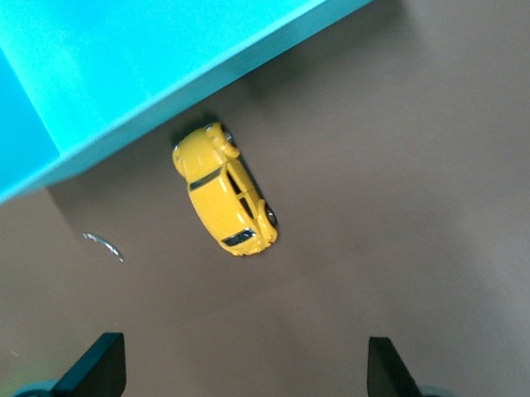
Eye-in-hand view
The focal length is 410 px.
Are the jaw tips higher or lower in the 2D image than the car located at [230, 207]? Lower.
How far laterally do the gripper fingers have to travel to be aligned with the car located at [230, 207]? 2.1cm left.
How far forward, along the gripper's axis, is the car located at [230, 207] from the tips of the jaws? 14.7cm.
